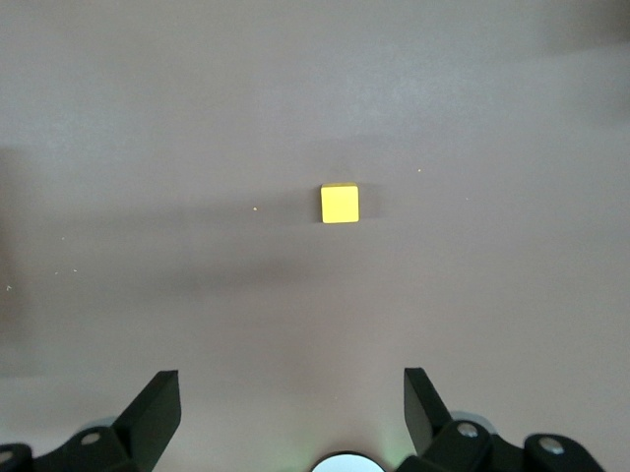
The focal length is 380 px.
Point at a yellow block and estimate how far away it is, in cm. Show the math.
Pixel: (340, 204)
Edges: (339, 184), (340, 223)
Size in the image = sqrt((340 - 339)^2 + (223 - 184)^2) = 39 px
Actual size ≈ 5.2 cm
Depth = focal length * actual size / size in the image = 380 * 5.2 / 39 = 50.7 cm
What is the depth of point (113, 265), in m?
0.61
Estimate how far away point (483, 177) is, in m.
0.55
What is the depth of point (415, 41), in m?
0.51
